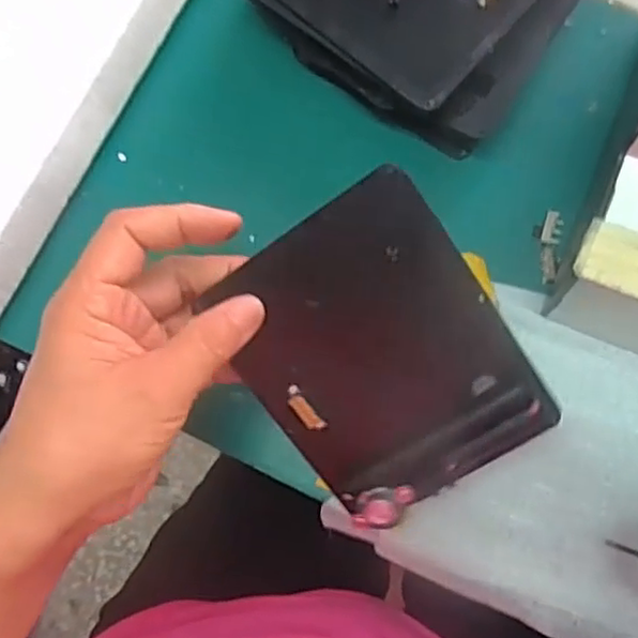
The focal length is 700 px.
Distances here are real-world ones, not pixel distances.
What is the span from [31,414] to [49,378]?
16 millimetres

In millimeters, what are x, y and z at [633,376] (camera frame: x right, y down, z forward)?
(153, 29, 322)

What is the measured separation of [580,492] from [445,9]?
9.27 inches

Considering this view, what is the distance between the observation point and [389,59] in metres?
0.327

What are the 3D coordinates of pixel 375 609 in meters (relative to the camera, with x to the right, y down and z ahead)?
(0.038, 0.188, 0.433)

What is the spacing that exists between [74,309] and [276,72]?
0.590ft

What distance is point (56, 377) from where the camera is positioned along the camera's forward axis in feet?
0.889

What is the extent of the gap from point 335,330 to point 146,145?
0.162 m

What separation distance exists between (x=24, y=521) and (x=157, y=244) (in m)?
0.118

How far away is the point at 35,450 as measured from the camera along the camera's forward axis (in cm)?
26.8

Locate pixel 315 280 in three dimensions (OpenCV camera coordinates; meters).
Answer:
(0.000, -0.014, 0.297)

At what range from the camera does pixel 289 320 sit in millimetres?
304

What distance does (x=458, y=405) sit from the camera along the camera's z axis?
0.976ft

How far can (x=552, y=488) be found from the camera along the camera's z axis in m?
0.322

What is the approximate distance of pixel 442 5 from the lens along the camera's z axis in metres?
0.329

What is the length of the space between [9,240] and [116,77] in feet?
0.315

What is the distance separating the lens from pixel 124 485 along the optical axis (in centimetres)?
27.6

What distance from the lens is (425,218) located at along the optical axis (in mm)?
280
